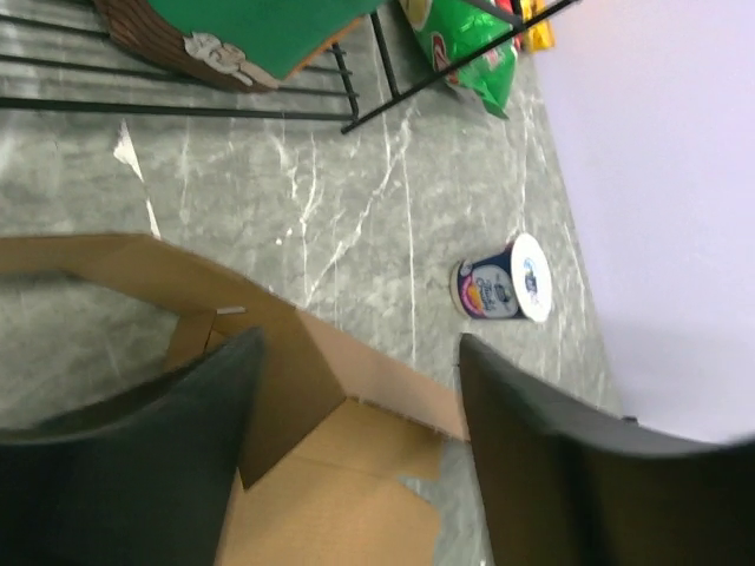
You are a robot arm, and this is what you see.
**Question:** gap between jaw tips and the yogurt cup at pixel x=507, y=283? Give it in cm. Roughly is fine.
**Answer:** I estimate 23 centimeters.

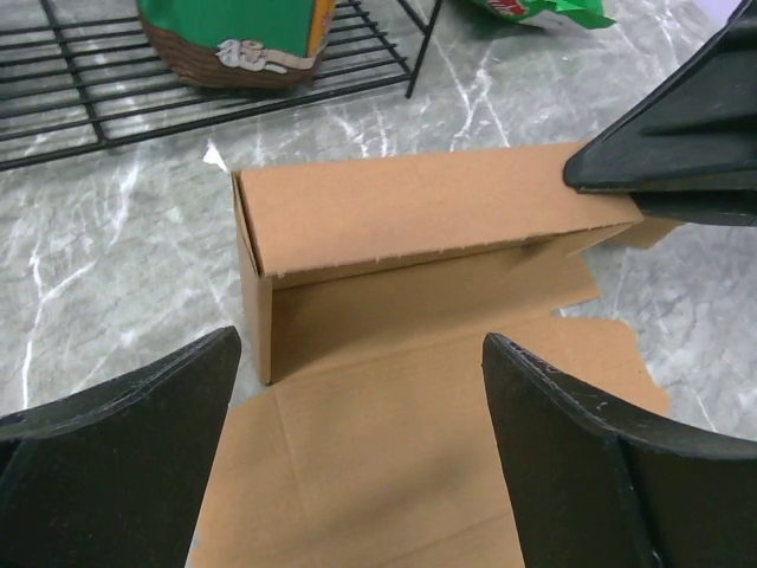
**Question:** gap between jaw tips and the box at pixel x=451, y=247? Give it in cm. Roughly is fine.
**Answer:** I estimate 5 centimeters.

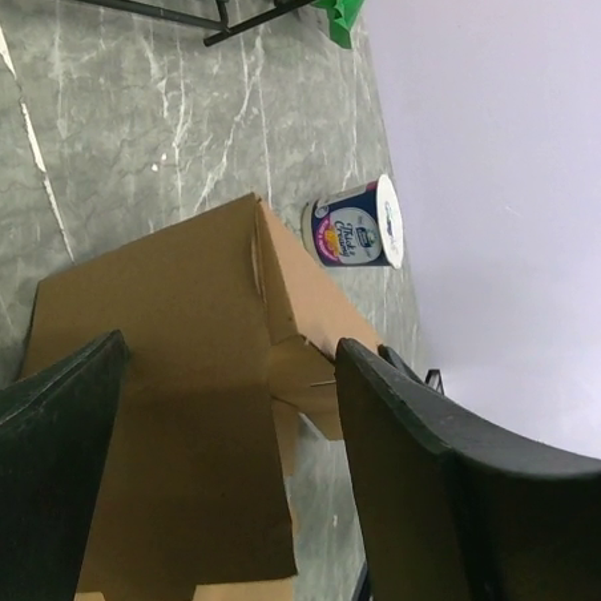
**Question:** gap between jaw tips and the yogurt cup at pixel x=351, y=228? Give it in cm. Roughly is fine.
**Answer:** I estimate 25 centimeters.

